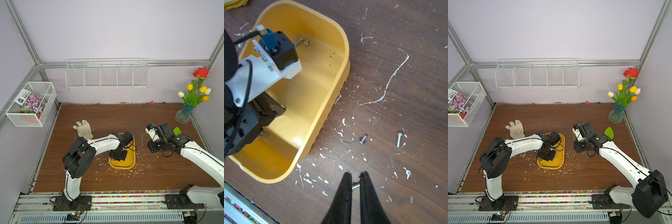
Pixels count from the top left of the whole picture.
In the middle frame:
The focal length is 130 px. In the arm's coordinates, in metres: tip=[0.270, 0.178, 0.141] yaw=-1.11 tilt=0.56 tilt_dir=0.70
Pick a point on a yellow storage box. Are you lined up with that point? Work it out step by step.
Yellow storage box: at (337, 83)
Going straight down, the gripper lands at: (365, 146)
Offset right in the picture ≈ -0.037 m
Offset up in the picture ≈ 0.094 m
Picture right, in the arm's axes = (cos(yaw), sin(yaw)) = (cos(-1.11), sin(-1.11)) = (0.445, -0.896)
Picture up, in the arm's axes = (-sin(yaw), cos(yaw)) = (0.896, 0.445)
Move = offset right * picture right + offset up * picture up = -0.037 * (0.445, -0.896) + 0.094 * (0.896, 0.445) = (0.068, 0.075) m
Goal = tip + move = (0.270, 0.178) + (0.068, 0.075) = (0.338, 0.253) m
Distance to move = sqrt(0.068^2 + 0.075^2) = 0.101 m
Lined up (within 0.02 m)? 0.101 >= 0.02, so no
